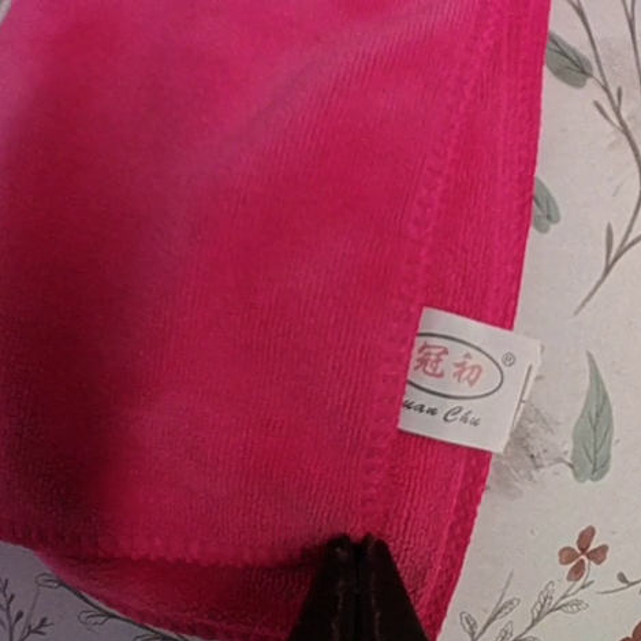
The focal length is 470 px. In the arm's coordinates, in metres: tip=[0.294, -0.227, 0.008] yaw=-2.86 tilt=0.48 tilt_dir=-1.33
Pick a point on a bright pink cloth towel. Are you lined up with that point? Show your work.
Bright pink cloth towel: at (207, 205)
Where the gripper would land: (357, 544)
Error right in the picture ~ -0.030 m
Error up in the picture ~ 0.074 m
Picture right, in the arm's axes = (cos(yaw), sin(yaw)) = (cos(-2.86), sin(-2.86)) = (-0.961, -0.278)
Picture up, in the arm's axes = (-sin(yaw), cos(yaw)) = (0.278, -0.961)
Move = error right * picture right + error up * picture up = -0.030 * (-0.961, -0.278) + 0.074 * (0.278, -0.961) = (0.049, -0.063) m
Target = tip + move = (0.294, -0.227) + (0.049, -0.063) = (0.343, -0.290) m
Length of the move = sqrt(0.049**2 + (-0.063)**2) = 0.080 m
Lined up (within 0.02 m)? 0.080 >= 0.02, so no
